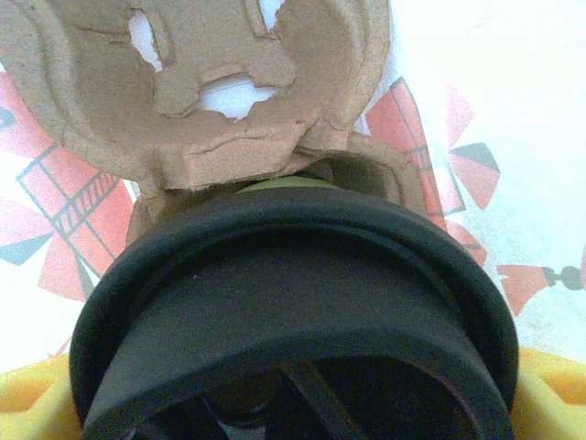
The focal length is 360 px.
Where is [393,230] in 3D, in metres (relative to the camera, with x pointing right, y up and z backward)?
(0.018, -0.002, -0.063)

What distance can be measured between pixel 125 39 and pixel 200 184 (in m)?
0.05

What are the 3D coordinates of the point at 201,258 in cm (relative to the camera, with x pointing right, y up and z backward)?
(-1.6, -0.7, -6.5)

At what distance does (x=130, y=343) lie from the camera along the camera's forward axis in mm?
61

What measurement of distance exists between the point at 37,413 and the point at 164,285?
3.1 centimetres

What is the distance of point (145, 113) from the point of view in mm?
112

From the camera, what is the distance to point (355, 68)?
0.10 m

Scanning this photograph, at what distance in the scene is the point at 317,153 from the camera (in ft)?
0.35

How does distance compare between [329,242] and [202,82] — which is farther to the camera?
[202,82]

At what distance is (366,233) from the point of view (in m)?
0.07

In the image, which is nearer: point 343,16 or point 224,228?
point 224,228

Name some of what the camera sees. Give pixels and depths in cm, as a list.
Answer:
- brown cardboard carrier (229,82): 12.1 cm
- takeout coffee (293,275): 5.8 cm

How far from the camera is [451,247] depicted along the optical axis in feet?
0.21

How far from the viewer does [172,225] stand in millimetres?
63

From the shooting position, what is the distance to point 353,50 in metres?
0.10

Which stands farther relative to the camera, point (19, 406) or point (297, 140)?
point (297, 140)
